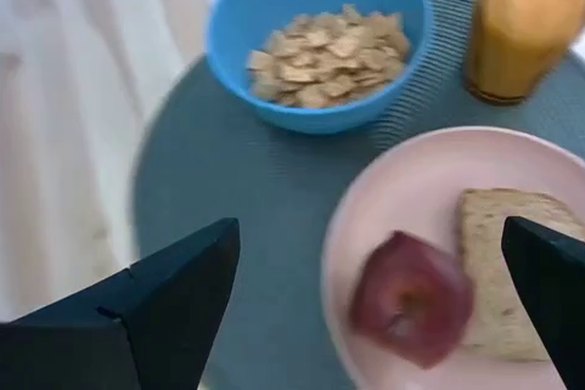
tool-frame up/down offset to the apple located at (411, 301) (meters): 0.063 down
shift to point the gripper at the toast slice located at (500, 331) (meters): 0.077 to the right, 0.107 down
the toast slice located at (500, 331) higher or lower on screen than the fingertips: lower
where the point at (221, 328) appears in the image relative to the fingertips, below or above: below
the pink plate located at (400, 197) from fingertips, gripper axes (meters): 0.027 to the right, 0.055 down, 0.152 forward
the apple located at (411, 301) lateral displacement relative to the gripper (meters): 0.019 to the right
